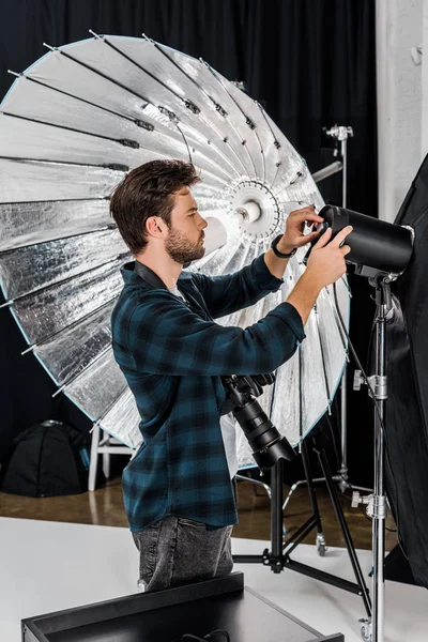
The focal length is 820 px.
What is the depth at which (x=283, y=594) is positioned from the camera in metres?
2.70

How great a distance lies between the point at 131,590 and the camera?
2.76 m

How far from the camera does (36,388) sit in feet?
14.4

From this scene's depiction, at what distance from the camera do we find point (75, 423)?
438cm

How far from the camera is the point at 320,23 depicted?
393 centimetres

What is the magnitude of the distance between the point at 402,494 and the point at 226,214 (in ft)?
2.55

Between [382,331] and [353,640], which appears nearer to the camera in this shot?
[382,331]

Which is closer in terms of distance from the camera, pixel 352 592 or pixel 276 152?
pixel 276 152

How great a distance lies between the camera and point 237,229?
2006mm

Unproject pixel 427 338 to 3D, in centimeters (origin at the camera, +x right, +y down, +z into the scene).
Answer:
(40, 3, 154)

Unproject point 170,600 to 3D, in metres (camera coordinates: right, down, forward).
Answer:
(-0.07, 0.45, 1.32)

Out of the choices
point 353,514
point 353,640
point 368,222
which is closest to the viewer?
point 368,222

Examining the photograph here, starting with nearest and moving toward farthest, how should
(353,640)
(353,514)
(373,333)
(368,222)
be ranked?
(368,222)
(373,333)
(353,640)
(353,514)

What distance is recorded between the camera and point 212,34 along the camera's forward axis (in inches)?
162

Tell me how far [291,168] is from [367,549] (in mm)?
1800

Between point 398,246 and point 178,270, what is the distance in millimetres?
445

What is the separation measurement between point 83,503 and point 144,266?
7.96 ft

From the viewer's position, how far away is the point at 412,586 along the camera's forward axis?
8.97 ft

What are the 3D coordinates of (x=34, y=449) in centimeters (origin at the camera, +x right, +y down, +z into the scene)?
(-87, 63, 398)

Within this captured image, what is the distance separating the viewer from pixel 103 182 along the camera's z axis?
6.64 ft

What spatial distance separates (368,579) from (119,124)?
69.1 inches

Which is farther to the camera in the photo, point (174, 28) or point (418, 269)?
point (174, 28)

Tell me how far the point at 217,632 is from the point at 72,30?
3686 millimetres
